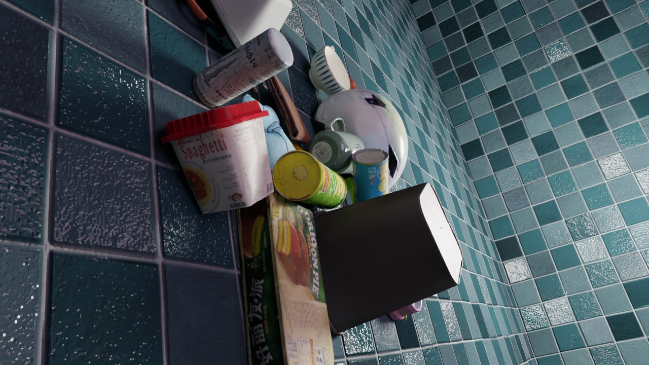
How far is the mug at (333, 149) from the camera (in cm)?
91.1
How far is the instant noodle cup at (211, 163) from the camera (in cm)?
59.8
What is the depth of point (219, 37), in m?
0.781
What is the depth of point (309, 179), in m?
0.706
